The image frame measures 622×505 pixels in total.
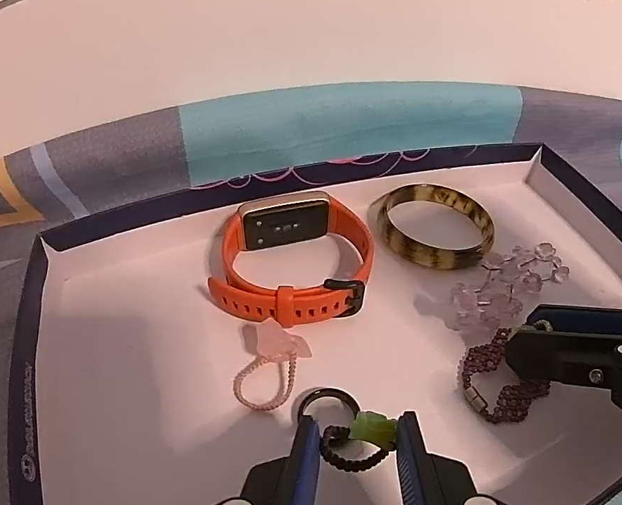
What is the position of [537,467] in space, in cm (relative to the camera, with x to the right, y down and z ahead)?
(8.2, 7.6, 12.7)

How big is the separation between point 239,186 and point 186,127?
0.222 feet

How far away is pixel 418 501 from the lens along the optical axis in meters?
0.075

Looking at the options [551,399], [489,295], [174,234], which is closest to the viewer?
[551,399]

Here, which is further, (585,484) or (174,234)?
(174,234)

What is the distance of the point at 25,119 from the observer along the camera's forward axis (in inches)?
8.40

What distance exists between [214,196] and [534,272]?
0.156 metres

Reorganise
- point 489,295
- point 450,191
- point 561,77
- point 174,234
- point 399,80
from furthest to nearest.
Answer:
point 561,77, point 399,80, point 450,191, point 174,234, point 489,295

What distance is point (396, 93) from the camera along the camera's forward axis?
0.277m

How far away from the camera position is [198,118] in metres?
0.242

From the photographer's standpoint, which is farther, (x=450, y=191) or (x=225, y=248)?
(x=450, y=191)

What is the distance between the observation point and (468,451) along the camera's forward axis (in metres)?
0.134

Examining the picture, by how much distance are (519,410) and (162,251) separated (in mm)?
174

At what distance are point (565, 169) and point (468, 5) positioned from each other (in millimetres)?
137

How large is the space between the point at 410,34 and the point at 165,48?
15.8 centimetres

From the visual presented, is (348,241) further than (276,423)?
Yes

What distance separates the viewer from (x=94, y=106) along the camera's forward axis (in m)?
0.229

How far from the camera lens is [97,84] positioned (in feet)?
0.727

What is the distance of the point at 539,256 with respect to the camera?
18.7 cm

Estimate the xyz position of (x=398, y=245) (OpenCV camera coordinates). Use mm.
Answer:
(42, -4, 205)

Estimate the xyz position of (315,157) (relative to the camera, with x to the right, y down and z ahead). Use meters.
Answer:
(0.002, -0.061, 0.275)

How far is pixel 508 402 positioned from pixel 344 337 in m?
0.070

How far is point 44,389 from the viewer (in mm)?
135
